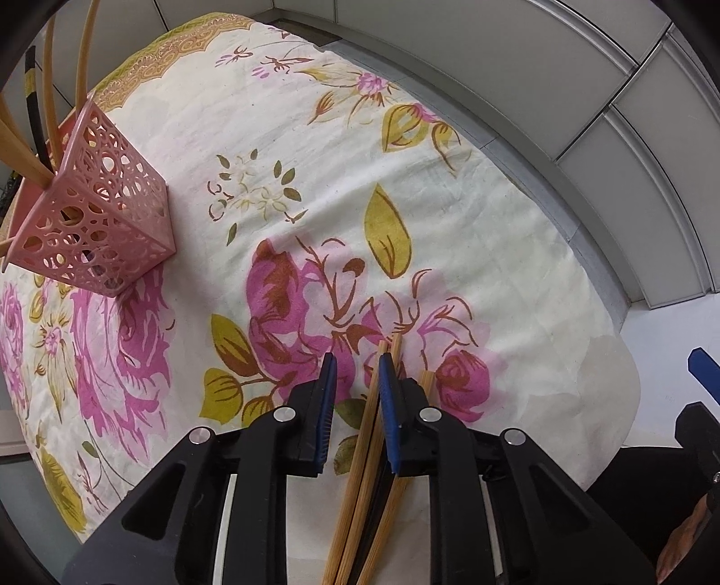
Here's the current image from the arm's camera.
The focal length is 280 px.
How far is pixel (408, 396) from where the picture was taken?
9.2 cm.
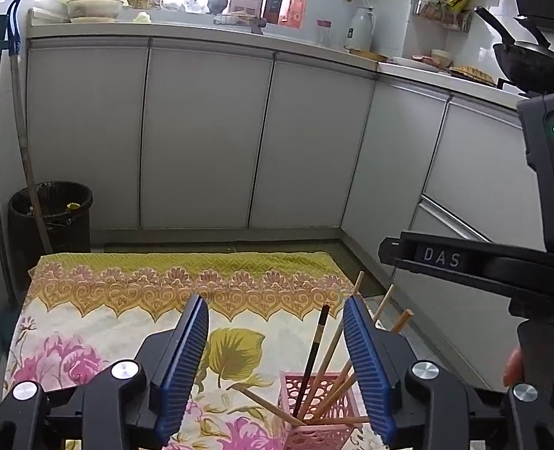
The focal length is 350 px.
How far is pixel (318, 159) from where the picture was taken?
128.4 cm.
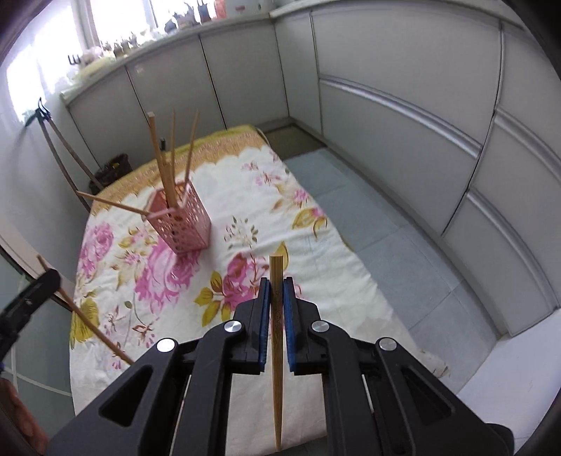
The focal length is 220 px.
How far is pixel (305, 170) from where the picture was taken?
97.2 cm.
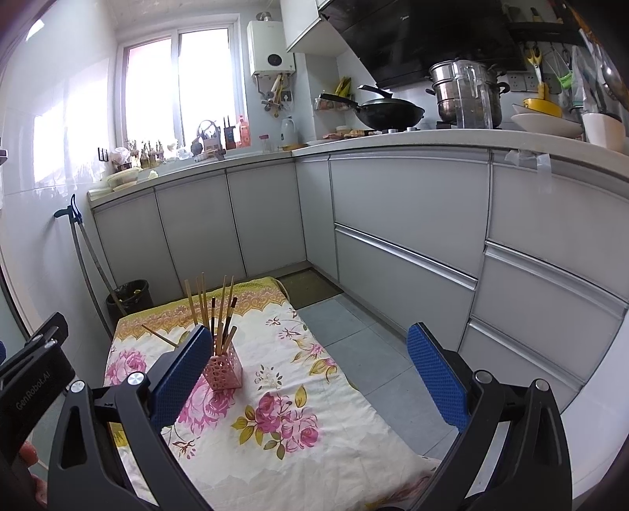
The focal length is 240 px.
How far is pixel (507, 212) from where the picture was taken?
39.8 cm.
